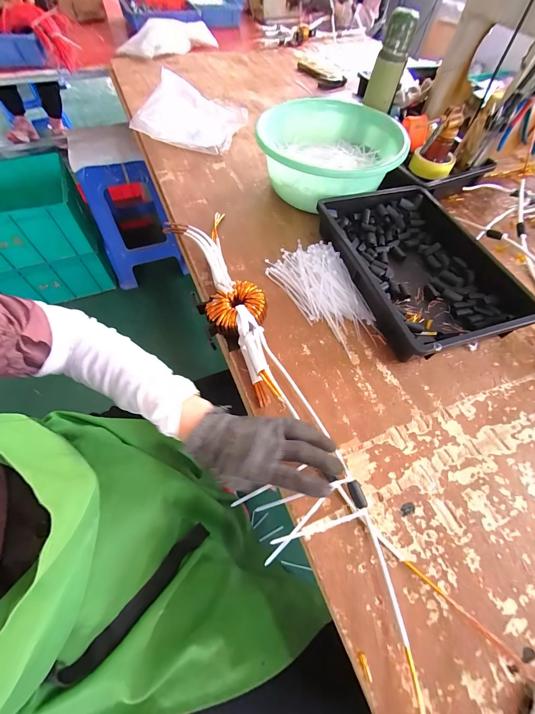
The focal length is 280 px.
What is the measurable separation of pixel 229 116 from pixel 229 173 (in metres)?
0.24

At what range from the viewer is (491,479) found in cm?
36.1

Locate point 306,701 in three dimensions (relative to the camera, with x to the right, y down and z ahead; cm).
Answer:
(5.4, 48.0, 38.9)

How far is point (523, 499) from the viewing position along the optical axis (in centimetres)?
35.0

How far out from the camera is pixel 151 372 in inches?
13.57

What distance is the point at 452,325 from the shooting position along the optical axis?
0.48 meters

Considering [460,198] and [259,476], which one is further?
[460,198]

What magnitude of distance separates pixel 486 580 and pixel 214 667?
0.34m

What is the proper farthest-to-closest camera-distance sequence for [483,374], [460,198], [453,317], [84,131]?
[84,131] → [460,198] → [453,317] → [483,374]

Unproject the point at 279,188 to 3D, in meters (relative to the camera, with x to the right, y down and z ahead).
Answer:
(0.025, -0.365, 0.603)

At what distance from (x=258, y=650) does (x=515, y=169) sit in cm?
120.1

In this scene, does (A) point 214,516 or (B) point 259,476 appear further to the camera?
(A) point 214,516

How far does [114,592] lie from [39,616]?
134 mm

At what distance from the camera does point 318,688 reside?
0.40 metres

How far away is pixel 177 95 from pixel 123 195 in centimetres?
121.5

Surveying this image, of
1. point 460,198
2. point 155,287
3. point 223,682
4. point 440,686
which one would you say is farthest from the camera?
point 155,287

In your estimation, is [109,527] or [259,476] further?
[109,527]

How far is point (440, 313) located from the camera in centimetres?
49.1

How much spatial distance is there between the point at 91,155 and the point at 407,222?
114.8cm

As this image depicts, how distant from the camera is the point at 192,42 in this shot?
1074 mm

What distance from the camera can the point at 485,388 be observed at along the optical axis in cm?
42.8

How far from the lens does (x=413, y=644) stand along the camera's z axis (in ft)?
0.91

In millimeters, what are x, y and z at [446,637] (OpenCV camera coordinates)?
(180, 283, 281)
